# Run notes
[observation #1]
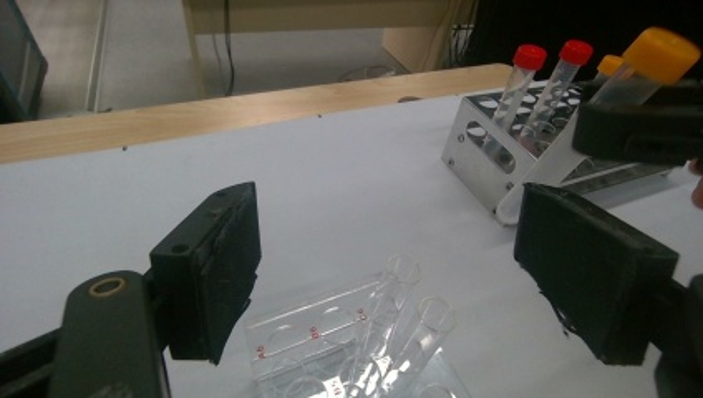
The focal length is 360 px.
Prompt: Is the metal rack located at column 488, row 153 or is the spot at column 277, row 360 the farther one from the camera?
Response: metal rack located at column 488, row 153

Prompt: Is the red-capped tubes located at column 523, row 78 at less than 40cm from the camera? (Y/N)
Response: Y

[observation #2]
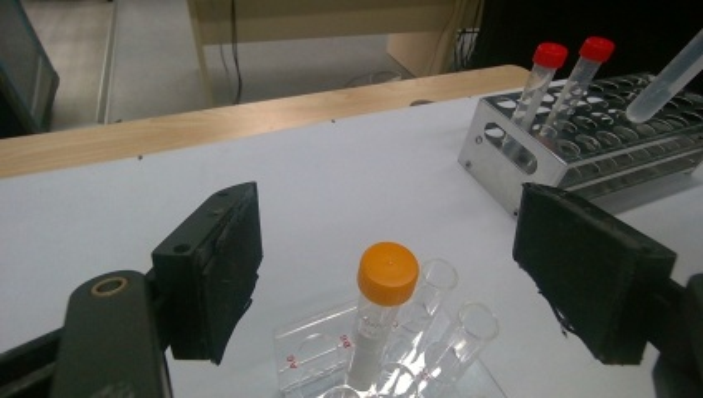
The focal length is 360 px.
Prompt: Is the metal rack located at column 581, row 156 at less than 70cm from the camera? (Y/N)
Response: Y

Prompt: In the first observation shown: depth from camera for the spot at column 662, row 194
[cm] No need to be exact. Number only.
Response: 38

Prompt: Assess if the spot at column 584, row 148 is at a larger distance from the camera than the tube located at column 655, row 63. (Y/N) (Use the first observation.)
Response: Y

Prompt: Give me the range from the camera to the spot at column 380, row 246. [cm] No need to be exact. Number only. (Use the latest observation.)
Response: 13

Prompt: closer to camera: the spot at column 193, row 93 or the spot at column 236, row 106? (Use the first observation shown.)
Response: spot at column 236, row 106

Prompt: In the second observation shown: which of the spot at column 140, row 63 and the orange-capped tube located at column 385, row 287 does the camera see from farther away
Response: spot at column 140, row 63

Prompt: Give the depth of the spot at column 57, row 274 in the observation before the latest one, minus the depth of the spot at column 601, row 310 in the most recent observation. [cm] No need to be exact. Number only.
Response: 17

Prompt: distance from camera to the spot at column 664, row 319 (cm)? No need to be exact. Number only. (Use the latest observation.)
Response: 6

